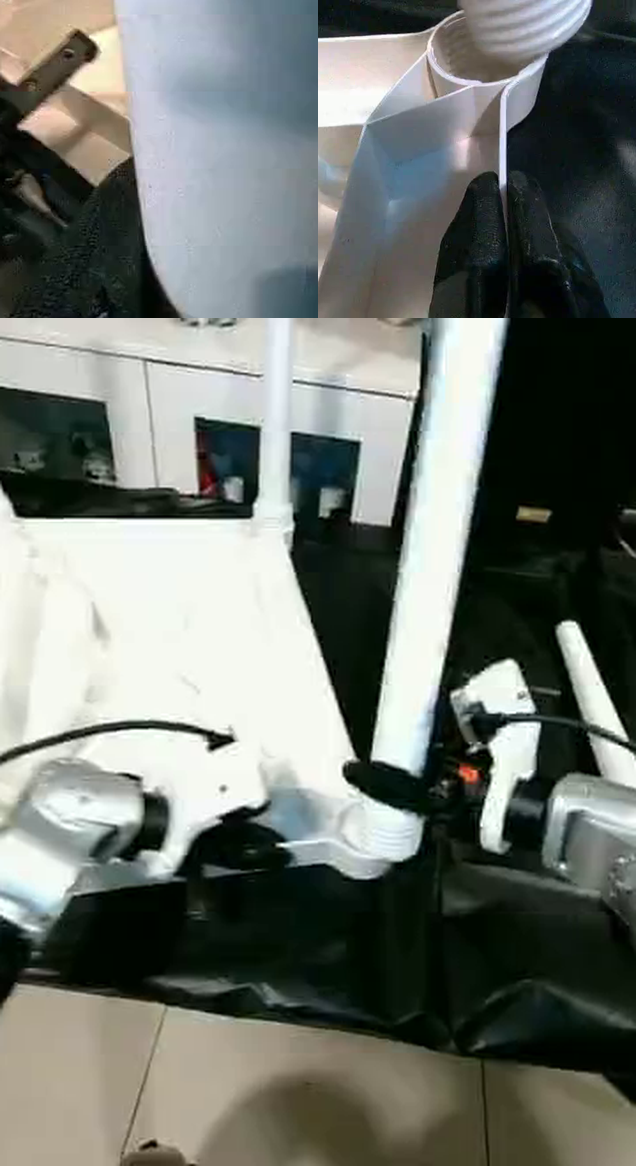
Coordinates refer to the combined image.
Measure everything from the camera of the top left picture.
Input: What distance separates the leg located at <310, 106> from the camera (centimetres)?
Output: 4.7 centimetres
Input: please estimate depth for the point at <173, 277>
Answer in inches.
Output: 2.7 inches
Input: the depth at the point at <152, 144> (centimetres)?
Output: 6.0 centimetres
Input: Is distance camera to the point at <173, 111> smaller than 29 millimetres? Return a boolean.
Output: False
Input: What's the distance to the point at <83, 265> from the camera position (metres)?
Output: 0.070 metres
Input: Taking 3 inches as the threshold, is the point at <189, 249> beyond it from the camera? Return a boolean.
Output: False
